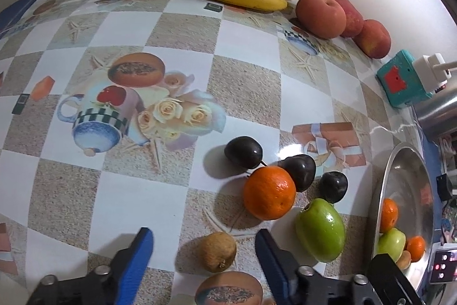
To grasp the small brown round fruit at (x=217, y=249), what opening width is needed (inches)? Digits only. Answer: 0.9
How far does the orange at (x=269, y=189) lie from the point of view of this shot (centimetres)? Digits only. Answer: 11.2
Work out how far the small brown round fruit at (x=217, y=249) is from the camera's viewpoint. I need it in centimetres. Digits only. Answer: 11.1
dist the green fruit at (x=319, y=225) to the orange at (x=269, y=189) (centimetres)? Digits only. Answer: 4.6
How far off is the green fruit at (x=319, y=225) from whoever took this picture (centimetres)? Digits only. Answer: 11.3
